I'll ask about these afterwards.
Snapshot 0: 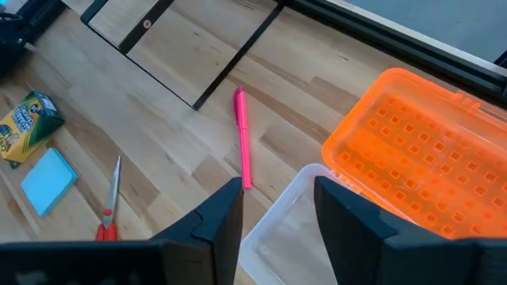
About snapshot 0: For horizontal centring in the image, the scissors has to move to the right.
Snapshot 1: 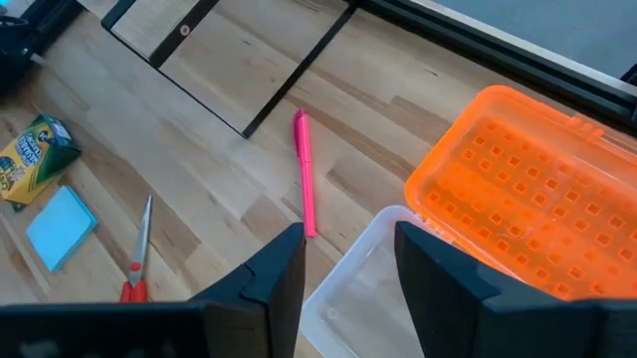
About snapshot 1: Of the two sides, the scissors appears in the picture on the left.
